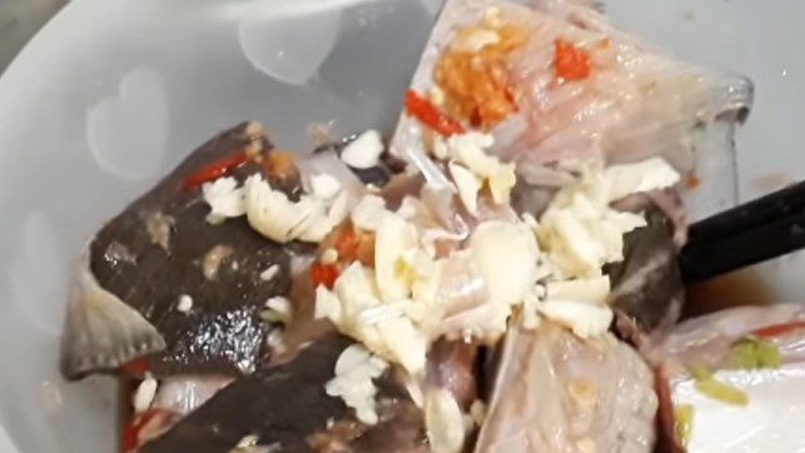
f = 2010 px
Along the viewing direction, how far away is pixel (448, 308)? roughly 41.4 cm
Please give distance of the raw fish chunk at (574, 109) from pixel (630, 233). roughly 3.2 cm
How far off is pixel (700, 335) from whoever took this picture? roughly 43.2 cm
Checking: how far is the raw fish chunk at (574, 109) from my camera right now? roughly 45.0 cm
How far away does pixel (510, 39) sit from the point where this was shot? roughly 45.1 cm
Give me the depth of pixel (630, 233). roughly 43.8 cm
